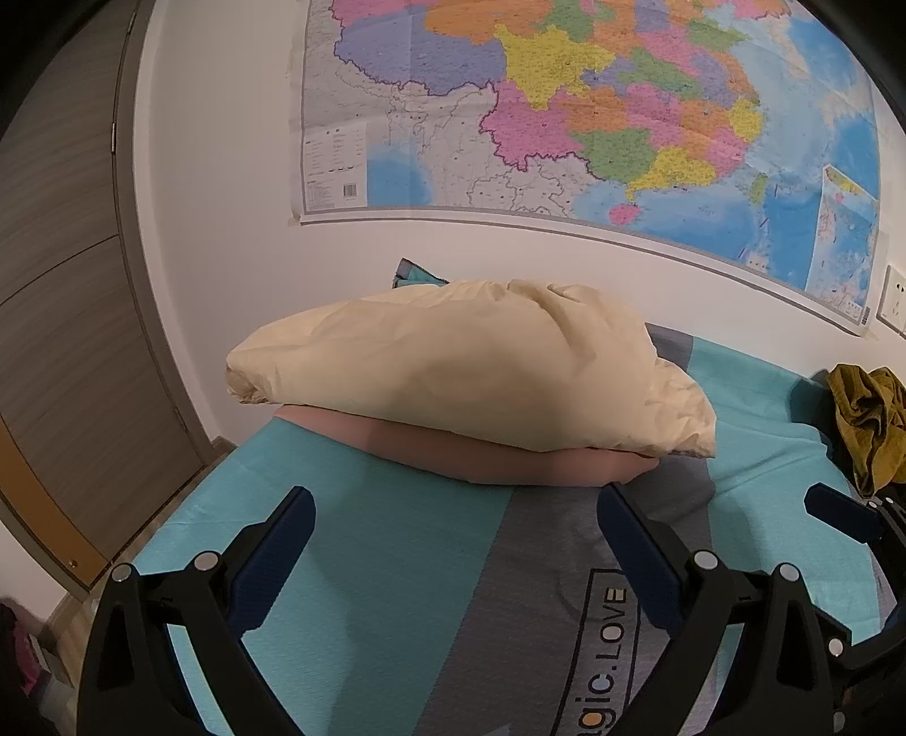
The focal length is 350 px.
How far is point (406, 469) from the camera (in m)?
0.25
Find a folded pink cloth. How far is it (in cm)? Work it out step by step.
Location: (499, 462)
Edges: (460, 480), (466, 438)
Apparent size = sqrt((466 - 460)^2 + (480 - 438)^2) = 42 px
True size: about 3.0 cm
Distance from the camera = focal length * true size / apparent size = 350 * 3.0 / 42 = 25.0 cm
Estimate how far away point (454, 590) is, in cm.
16.8
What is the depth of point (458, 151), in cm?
36.8
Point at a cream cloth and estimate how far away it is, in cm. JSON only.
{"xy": [453, 368], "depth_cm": 23.6}
